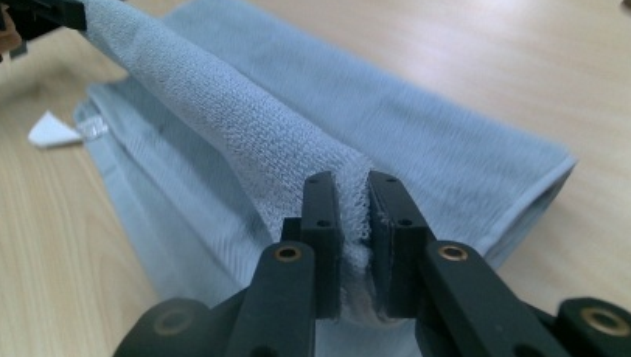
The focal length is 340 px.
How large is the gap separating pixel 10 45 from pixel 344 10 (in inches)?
13.02

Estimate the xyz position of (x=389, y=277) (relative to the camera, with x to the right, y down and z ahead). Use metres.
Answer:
(0.017, 0.023, 0.077)

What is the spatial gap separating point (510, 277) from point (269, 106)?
14.7cm

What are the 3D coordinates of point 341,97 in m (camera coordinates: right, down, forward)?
(0.019, -0.061, 0.253)

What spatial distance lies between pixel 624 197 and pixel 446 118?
0.337 feet

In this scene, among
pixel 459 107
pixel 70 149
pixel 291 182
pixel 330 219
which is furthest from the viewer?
pixel 70 149

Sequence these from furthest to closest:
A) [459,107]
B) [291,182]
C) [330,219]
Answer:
[459,107] → [291,182] → [330,219]

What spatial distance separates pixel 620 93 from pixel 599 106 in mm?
20

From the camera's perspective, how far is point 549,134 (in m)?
0.215

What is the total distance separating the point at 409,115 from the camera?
0.226 meters

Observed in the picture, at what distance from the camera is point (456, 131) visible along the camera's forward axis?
0.677 feet

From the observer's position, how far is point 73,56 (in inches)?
16.73

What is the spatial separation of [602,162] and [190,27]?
368mm

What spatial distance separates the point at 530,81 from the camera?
0.247 m

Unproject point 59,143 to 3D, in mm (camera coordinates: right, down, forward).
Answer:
(-225, -31, 297)

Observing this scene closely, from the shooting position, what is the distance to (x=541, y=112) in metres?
0.227

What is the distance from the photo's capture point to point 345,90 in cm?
25.5

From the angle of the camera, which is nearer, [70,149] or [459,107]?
[459,107]

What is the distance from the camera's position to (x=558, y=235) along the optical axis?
17.6cm

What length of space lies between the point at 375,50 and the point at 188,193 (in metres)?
0.203

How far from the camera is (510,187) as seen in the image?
173 millimetres

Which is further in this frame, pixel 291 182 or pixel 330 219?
pixel 291 182

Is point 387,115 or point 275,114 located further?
point 387,115
